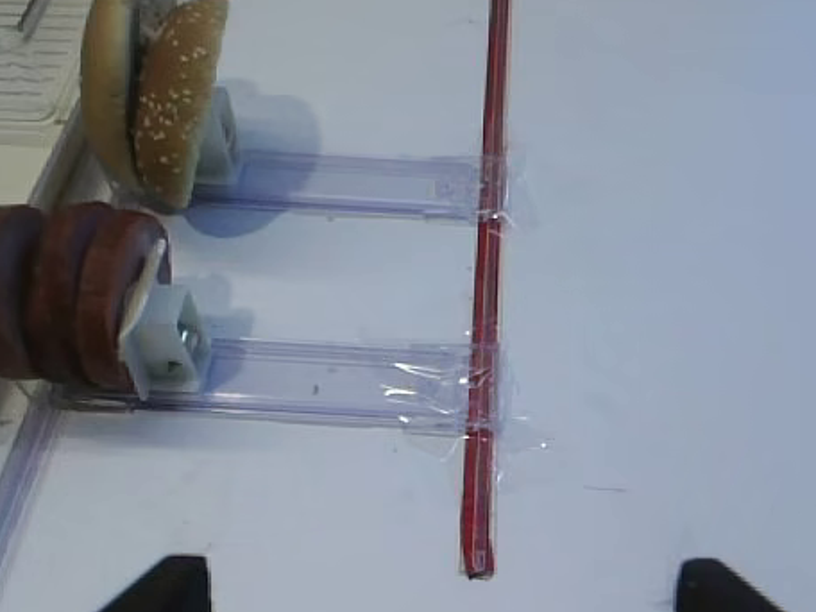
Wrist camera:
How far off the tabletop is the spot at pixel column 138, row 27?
Its height is 7.9 cm.
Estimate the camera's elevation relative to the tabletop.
It's 28.3 cm up.
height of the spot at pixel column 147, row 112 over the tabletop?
It's 6.5 cm up.
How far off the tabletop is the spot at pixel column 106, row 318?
It's 5.3 cm up.
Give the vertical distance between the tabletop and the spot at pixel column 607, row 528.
It's 0.0 cm up.
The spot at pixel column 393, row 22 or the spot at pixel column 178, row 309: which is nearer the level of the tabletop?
The spot at pixel column 393, row 22 is lower.
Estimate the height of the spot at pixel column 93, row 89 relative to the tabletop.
It's 6.6 cm up.
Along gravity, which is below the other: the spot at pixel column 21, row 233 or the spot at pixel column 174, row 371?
It's the spot at pixel column 174, row 371.
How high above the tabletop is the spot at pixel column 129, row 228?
It's 6.2 cm up.
